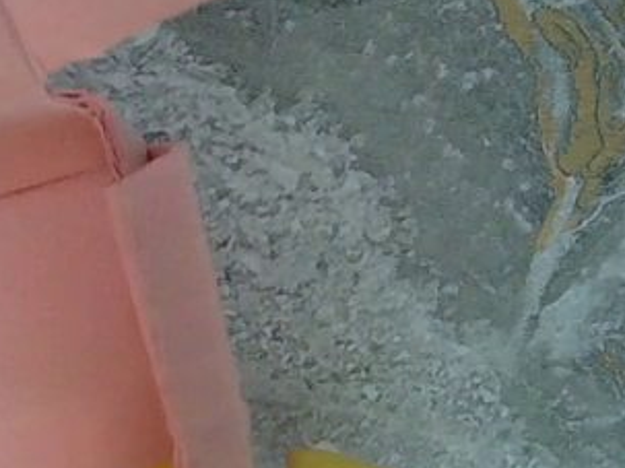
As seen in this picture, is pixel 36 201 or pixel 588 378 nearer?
pixel 36 201

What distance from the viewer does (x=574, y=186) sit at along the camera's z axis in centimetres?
11.0

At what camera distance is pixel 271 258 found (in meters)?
0.103

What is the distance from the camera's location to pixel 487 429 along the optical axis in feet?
0.367

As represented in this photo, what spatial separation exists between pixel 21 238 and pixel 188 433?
0.129ft

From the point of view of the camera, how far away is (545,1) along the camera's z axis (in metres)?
0.106

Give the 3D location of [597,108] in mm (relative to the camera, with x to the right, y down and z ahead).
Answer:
(38, -17, 109)

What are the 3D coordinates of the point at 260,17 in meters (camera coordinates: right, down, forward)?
(-0.006, -0.027, 0.099)

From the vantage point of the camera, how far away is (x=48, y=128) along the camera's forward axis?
0.296 ft

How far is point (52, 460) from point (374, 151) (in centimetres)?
5.5

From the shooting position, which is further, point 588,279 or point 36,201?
point 588,279

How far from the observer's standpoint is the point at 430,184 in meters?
0.106

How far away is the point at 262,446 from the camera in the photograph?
0.106 metres

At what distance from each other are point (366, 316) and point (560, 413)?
0.031 m

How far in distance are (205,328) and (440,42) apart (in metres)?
0.057

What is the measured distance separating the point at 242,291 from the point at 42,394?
27 millimetres

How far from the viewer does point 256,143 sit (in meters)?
0.101

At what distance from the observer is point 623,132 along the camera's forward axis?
4.34 inches

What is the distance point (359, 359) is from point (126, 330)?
31mm

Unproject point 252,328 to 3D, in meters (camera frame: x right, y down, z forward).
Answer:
(-0.008, 0.012, 0.104)
